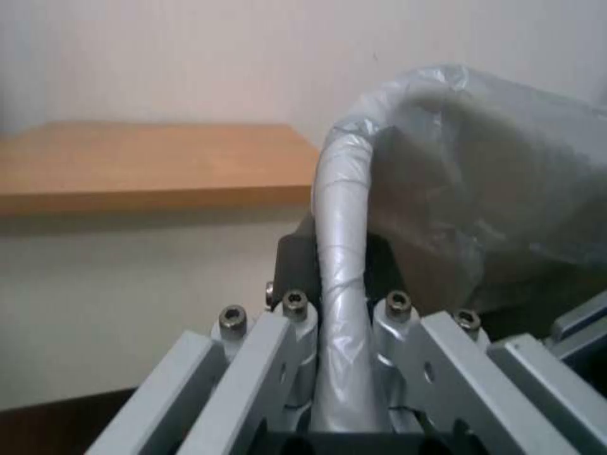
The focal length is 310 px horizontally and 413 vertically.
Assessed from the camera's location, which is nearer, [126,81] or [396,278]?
[396,278]

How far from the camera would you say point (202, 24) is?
50.9 centimetres

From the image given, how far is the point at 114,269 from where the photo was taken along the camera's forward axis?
260 millimetres

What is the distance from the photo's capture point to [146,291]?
0.273 meters

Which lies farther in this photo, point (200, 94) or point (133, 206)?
point (200, 94)

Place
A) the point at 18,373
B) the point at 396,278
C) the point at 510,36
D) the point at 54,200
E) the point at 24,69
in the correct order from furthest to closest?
the point at 510,36, the point at 24,69, the point at 18,373, the point at 54,200, the point at 396,278

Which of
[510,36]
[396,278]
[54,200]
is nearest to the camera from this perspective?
[396,278]

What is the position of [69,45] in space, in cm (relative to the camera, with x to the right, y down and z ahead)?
(-36.6, -21.1, 47.0)

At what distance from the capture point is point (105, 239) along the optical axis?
0.825ft

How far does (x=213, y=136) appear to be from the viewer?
0.437 meters

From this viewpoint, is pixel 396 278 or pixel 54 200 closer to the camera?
pixel 396 278

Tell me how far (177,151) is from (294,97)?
28.4 cm

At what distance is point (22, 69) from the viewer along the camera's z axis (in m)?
0.464

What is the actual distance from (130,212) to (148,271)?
4.4 centimetres

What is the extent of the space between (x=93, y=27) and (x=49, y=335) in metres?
0.386

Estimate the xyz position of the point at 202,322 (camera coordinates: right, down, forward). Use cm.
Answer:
(-9.9, 7.0, 29.6)

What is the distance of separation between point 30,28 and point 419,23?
65.7cm

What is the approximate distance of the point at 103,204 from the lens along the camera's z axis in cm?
23.1

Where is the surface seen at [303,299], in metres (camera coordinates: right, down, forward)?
(0.000, 0.018, 0.100)

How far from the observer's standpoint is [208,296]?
29.0 centimetres

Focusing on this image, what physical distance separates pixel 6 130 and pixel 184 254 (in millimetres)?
441

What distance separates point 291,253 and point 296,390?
0.129ft

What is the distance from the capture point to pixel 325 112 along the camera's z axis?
0.596m
